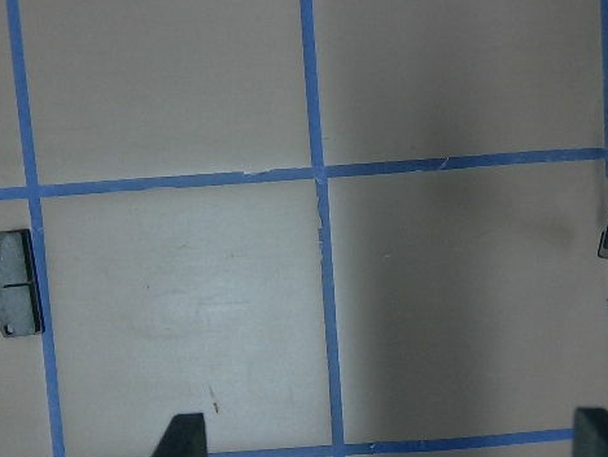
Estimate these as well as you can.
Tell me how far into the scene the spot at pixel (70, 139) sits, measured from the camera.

roughly 507 mm

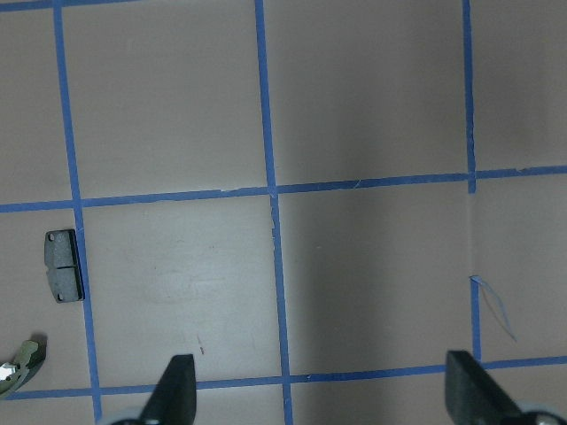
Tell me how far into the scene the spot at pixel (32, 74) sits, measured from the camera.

roughly 490 mm

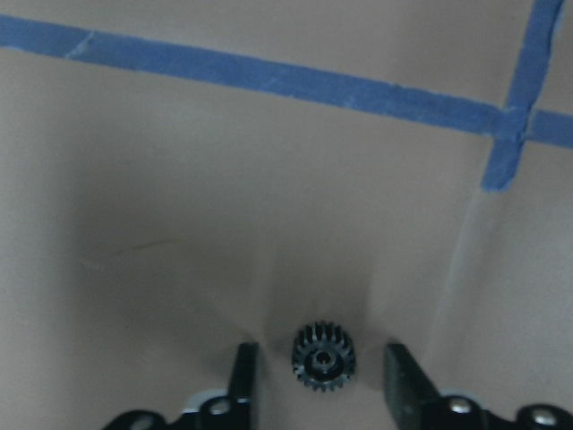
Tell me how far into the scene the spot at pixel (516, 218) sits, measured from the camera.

roughly 138 mm

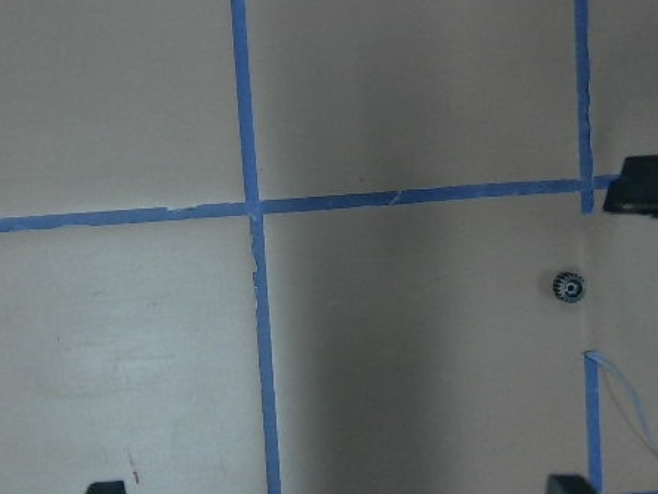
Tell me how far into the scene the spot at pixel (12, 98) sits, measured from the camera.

roughly 477 mm

